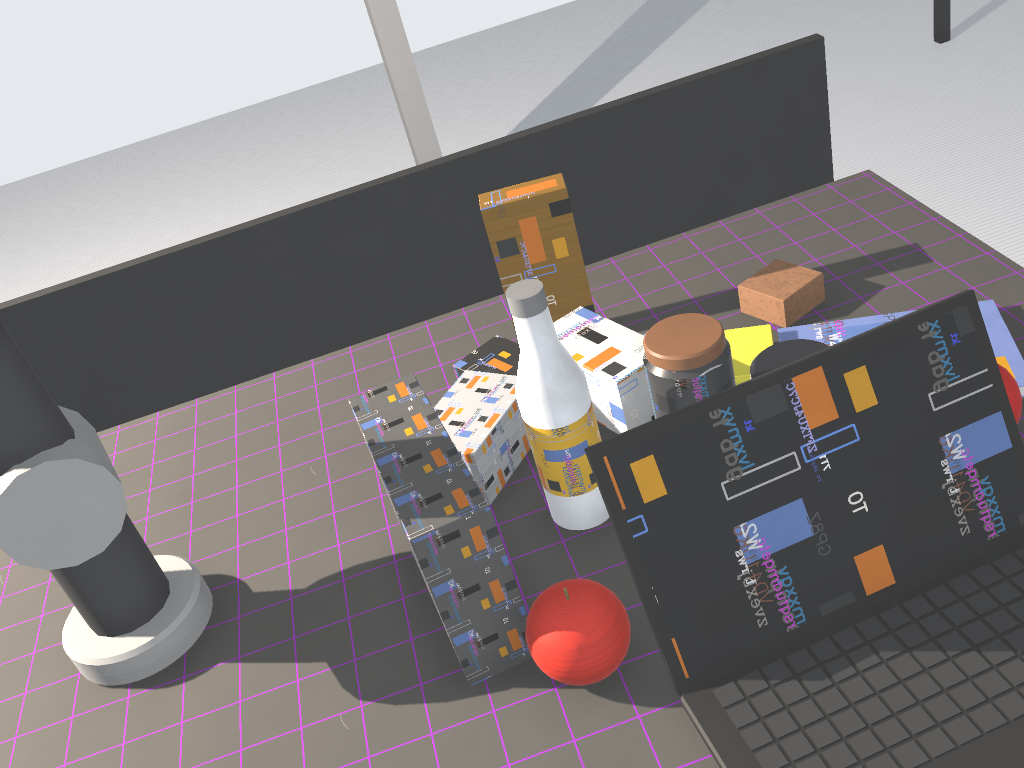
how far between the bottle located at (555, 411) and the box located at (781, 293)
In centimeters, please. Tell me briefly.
roughly 35.9 centimeters
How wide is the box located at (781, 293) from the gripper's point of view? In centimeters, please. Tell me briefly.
Roughly 8.0 centimeters.
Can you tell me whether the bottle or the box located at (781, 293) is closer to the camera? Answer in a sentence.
The bottle is nearer.
